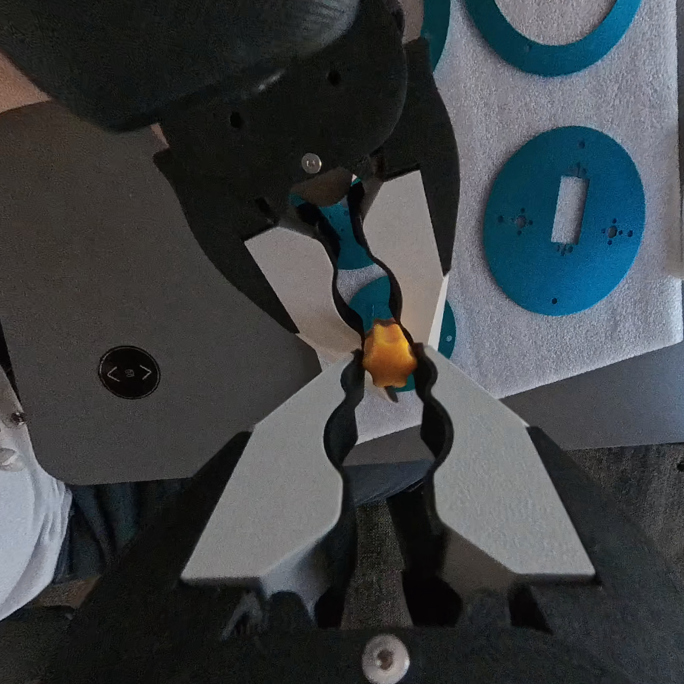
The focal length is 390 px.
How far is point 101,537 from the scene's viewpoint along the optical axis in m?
0.396

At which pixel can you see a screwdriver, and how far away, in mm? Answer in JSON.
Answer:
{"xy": [387, 354], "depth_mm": 123}

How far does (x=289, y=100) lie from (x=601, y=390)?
298mm

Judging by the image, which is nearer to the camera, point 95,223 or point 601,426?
point 95,223

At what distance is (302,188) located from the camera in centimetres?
16.6

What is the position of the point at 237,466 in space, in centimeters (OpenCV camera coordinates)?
(-2.2, 2.7, 8.6)

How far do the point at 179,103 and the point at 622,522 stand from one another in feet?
0.311

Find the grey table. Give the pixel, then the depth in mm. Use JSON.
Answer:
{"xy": [100, 271], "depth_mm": 259}

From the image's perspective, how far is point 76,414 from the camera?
271mm

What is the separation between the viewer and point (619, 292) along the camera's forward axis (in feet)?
0.899

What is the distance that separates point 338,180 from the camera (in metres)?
0.163

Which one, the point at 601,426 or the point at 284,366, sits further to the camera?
the point at 601,426

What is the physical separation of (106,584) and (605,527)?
8.5 cm

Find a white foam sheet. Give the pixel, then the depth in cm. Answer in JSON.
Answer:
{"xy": [507, 119], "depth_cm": 25.3}

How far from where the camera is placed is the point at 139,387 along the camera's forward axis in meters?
0.271

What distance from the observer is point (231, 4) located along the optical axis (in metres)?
0.049

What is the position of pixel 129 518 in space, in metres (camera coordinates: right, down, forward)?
(-0.203, 0.176, 0.397)

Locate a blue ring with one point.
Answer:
[552, 53]

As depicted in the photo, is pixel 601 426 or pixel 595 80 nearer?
pixel 595 80

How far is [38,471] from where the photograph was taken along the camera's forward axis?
34.1 cm

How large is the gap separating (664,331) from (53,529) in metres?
0.534
